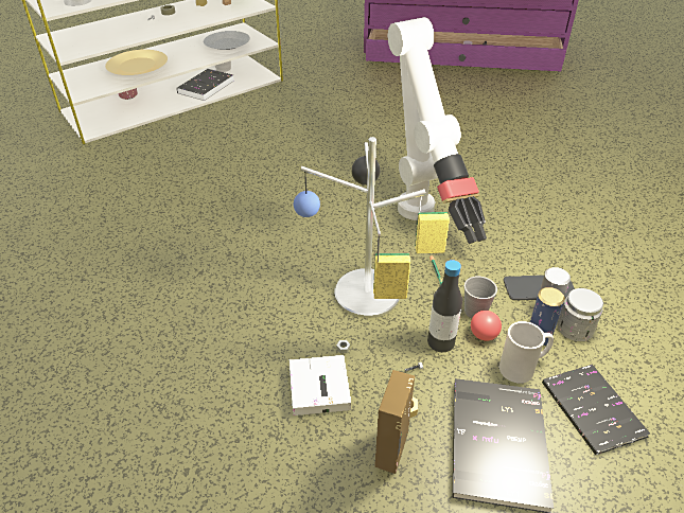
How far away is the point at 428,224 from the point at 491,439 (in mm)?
445

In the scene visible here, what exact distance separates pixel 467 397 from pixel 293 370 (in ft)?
1.17

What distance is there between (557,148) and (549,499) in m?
1.21

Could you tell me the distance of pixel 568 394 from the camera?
4.094ft

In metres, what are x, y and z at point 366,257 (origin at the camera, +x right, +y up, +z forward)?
(0.055, -0.001, 1.386)

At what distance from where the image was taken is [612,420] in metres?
1.21

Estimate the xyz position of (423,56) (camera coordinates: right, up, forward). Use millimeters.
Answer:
(196, 481, 1455)

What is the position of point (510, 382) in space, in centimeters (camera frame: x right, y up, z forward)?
(34.9, -26.0, 128.5)

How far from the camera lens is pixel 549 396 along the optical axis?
125.8 cm

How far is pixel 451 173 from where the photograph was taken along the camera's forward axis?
145.2 centimetres

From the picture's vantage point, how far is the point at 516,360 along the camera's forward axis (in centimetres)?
124.2

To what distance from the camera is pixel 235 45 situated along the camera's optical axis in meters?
2.23

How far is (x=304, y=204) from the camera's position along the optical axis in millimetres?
1259

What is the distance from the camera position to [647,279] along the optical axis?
1.51 m

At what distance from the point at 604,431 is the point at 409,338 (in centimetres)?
42.1

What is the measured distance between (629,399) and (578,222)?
573mm

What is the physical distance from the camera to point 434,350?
134.7 centimetres

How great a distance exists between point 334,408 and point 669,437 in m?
0.64
